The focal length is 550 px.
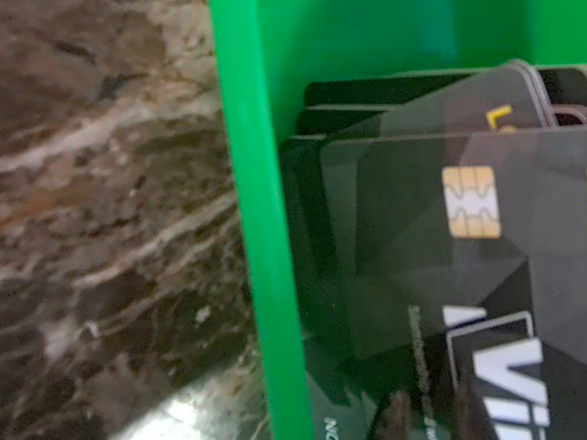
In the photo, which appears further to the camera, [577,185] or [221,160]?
[221,160]

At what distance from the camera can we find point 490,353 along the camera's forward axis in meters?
0.088

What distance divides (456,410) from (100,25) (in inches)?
3.18

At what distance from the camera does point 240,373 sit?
4.76 inches

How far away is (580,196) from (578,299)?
1.5cm

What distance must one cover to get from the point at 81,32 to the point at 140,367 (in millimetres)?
55

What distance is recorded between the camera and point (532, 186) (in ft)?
0.256

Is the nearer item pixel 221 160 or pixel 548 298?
pixel 548 298

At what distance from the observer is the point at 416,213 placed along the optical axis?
0.293ft

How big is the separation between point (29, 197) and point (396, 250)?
58 millimetres

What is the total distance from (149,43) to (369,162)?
0.137 feet

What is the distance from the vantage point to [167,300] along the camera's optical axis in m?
0.112

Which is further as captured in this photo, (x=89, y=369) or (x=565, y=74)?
(x=89, y=369)

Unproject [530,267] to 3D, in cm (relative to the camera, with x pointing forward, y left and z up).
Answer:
(8.1, -3.6, -0.7)

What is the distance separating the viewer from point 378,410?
0.093 m

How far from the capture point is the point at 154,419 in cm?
11.7

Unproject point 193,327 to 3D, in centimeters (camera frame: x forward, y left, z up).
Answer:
(11.5, 1.7, -1.7)

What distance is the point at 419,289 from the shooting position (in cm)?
9.2

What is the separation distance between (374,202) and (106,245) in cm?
4.6

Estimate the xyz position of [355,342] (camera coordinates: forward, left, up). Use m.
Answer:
(0.101, -0.012, -0.019)

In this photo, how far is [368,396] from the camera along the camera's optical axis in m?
0.102
